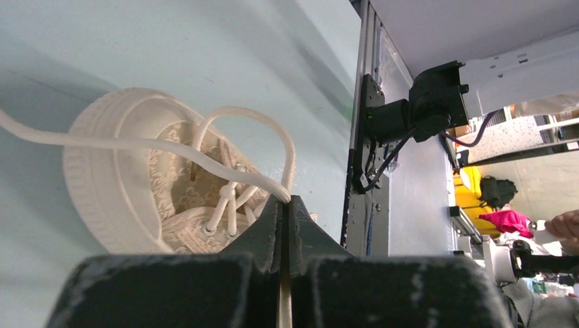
(1) Depth to pixel (x=177, y=61), please.
a) 24.0 centimeters b) 40.6 centimeters
Solution: a
(2) Say the depth of pixel (x=103, y=99).
a) 15.3 centimeters b) 8.3 centimeters
Solution: a
(3) Pixel (x=177, y=61) is how far from pixel (x=118, y=113)?
a) 21.3 centimeters b) 10.8 centimeters
Solution: b
